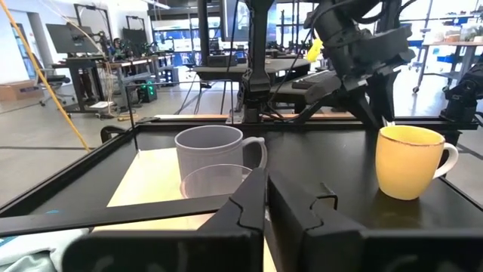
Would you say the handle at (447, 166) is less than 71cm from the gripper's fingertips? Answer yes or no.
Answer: yes
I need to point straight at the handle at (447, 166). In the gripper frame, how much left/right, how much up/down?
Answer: 31.9cm to the right, 12.1cm down
